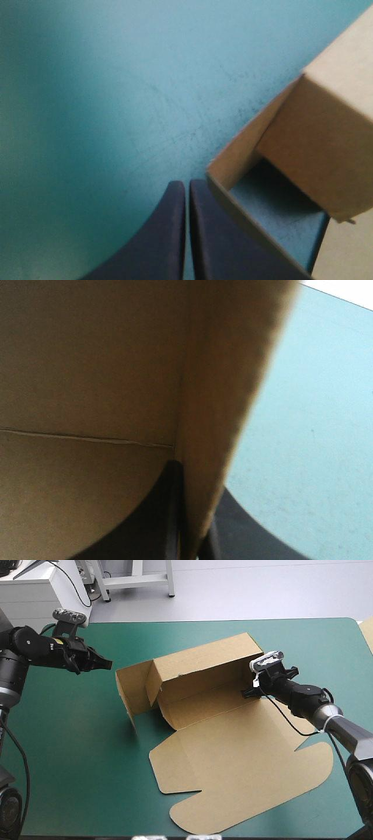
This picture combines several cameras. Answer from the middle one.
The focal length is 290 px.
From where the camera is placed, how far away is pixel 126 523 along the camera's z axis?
7.5 centimetres

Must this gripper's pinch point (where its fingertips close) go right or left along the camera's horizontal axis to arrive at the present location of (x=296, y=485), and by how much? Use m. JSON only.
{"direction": "right", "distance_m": 0.080}

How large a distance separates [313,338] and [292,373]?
59mm

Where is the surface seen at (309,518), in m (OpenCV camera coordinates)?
(0.086, 0.078, 0.202)

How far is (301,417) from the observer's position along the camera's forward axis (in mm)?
248

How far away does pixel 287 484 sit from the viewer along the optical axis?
0.213 meters

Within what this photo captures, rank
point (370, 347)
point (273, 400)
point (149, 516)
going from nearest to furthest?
point (149, 516)
point (273, 400)
point (370, 347)

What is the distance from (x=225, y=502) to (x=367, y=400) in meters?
0.243

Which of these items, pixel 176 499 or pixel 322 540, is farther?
pixel 322 540

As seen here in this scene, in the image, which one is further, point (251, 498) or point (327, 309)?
point (327, 309)

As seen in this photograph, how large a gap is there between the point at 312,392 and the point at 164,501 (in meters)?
0.221

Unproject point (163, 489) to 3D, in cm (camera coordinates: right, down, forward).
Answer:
(-0.7, 2.7, 9.3)

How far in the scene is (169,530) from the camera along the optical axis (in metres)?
0.072

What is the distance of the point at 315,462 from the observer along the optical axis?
0.226 metres

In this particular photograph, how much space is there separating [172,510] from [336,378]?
0.254 meters

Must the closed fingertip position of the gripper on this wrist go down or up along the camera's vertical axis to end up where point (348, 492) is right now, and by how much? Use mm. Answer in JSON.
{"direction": "down", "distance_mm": 32}

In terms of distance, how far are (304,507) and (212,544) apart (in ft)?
0.544

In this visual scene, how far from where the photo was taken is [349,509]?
8.28 inches

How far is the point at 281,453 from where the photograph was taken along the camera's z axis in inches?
8.92

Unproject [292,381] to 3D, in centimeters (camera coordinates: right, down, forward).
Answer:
(9.9, -2.3, 26.9)

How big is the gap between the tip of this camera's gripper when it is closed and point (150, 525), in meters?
0.050

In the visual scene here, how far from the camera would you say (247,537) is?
0.226 ft

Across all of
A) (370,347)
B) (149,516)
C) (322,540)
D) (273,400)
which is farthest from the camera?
(370,347)

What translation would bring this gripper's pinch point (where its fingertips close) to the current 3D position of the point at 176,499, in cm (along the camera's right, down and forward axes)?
(-0.4, -0.4, -3.4)

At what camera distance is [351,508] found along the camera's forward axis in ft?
0.691

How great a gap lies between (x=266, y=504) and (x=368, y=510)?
0.253 feet
